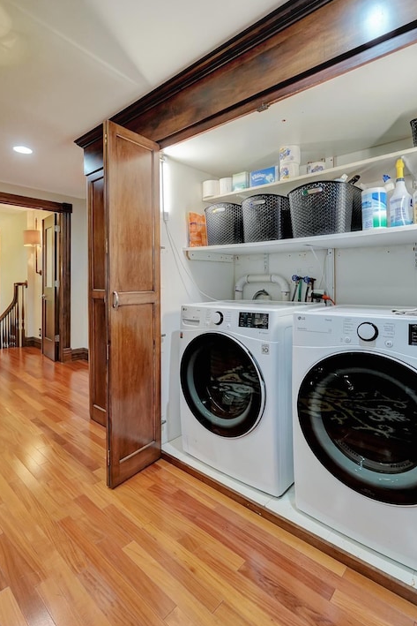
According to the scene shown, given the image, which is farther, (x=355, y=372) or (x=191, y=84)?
(x=191, y=84)

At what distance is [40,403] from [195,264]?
2.08 metres

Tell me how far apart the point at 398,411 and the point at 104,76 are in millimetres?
2153

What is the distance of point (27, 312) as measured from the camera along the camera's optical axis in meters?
5.46

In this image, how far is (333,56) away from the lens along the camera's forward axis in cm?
119

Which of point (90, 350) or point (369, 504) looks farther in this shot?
point (90, 350)

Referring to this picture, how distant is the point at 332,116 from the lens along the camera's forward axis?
1.75 m

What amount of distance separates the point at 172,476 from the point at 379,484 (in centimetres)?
114

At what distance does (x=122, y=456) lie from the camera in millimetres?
1853

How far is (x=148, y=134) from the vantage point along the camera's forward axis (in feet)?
6.34

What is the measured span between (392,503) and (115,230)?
5.76 feet

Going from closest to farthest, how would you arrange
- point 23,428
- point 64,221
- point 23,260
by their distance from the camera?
point 23,428
point 64,221
point 23,260

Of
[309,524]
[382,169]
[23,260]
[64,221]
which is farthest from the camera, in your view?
[23,260]

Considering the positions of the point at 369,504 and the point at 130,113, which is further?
the point at 130,113

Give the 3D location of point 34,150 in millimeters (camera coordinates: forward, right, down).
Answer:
(2674, -1533, -1432)

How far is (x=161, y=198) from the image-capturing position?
83.1 inches

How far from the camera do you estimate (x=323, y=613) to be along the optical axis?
1189mm

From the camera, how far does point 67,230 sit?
14.2 ft

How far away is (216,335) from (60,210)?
3.52 metres

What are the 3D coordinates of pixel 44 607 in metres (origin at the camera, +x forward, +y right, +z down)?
(1.15, -0.60, 1.05)

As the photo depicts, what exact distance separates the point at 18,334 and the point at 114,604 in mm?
5313

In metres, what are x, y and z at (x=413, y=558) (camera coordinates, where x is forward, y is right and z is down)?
(1.29, 0.78, 0.93)

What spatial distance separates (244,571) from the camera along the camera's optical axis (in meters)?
1.34
